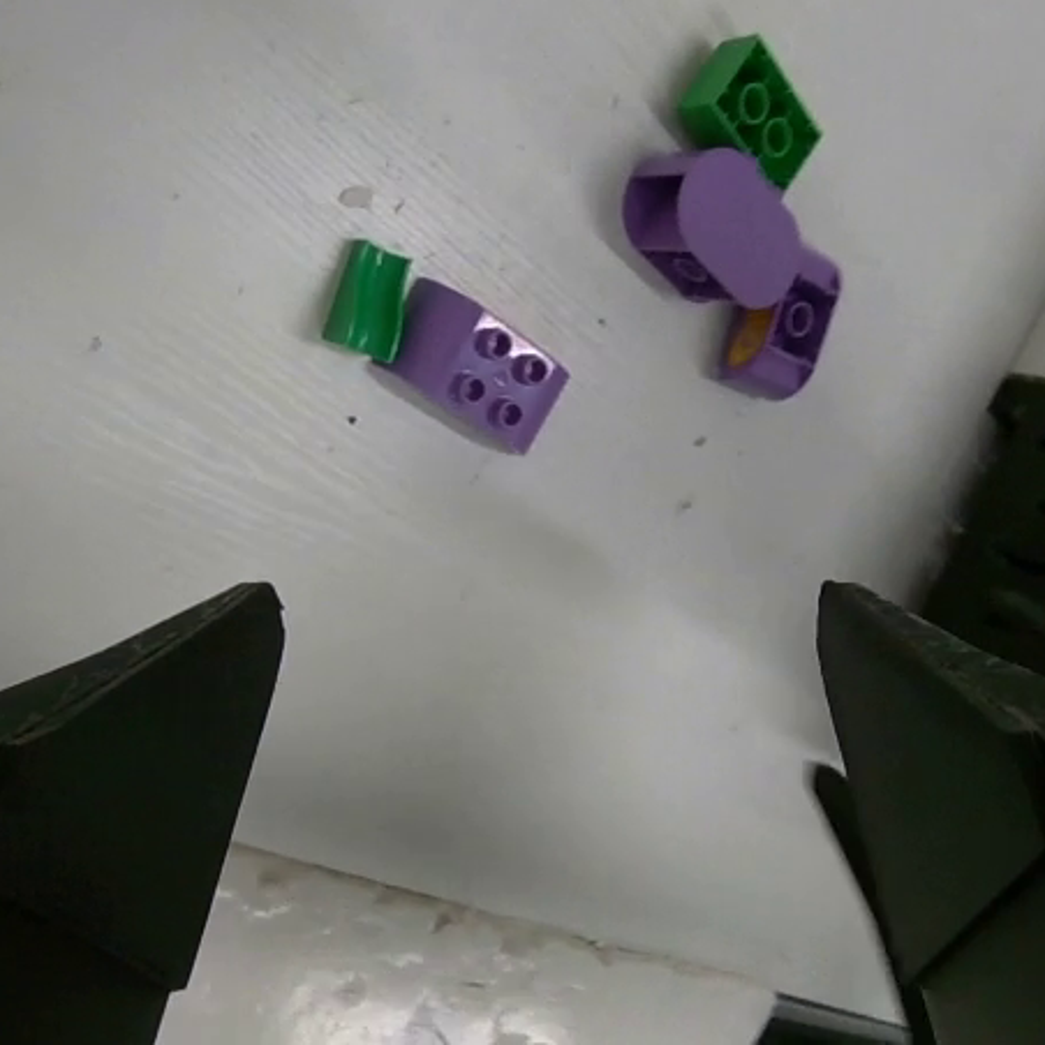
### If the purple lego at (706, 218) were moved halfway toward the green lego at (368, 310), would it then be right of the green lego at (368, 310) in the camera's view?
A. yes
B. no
A

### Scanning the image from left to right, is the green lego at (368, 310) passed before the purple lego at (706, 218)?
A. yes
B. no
A

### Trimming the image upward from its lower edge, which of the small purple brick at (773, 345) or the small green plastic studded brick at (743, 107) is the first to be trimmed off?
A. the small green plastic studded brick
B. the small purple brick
B

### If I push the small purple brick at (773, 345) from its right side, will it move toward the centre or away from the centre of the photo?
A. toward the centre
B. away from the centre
A

